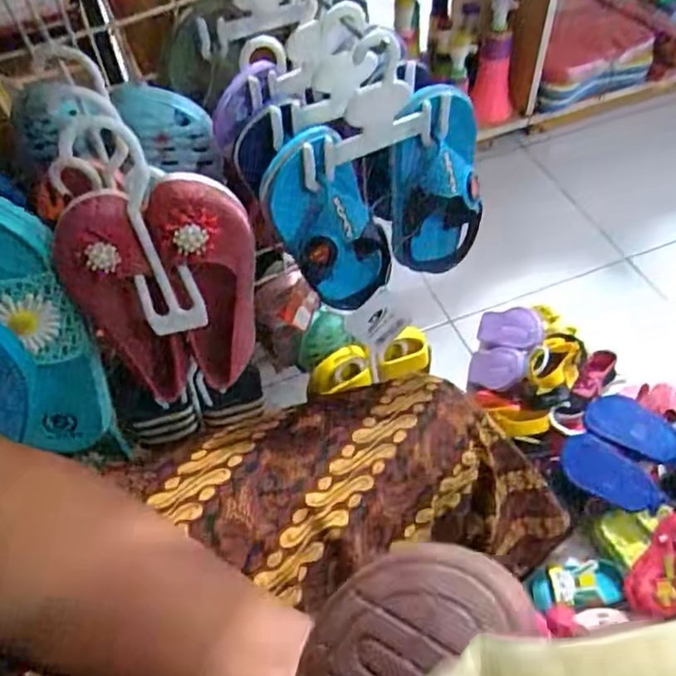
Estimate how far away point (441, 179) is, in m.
0.446
